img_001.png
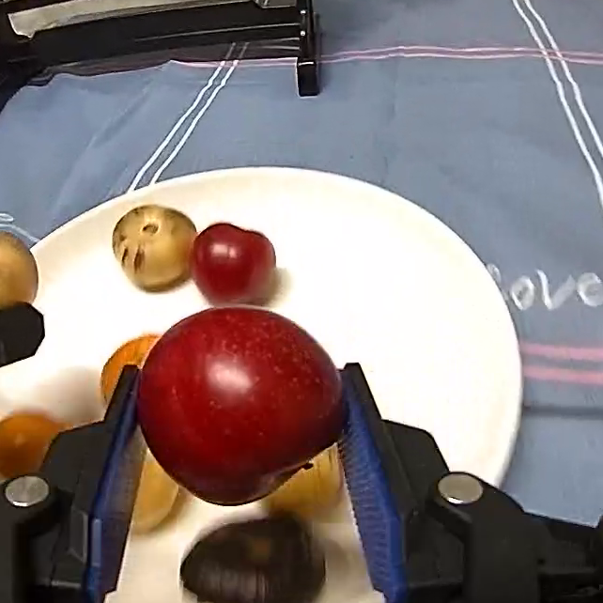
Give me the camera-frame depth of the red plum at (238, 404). 9.2 cm
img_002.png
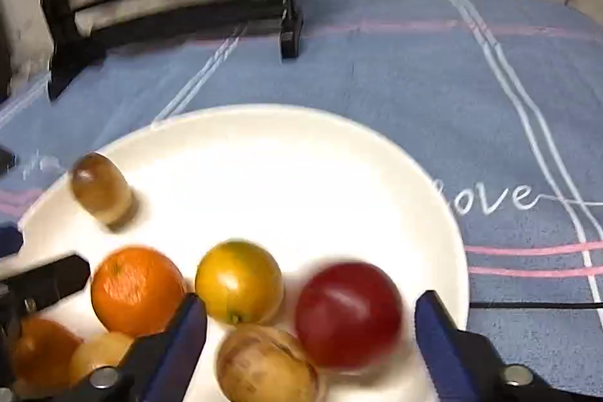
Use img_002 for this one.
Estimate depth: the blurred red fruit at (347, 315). 11.9 cm
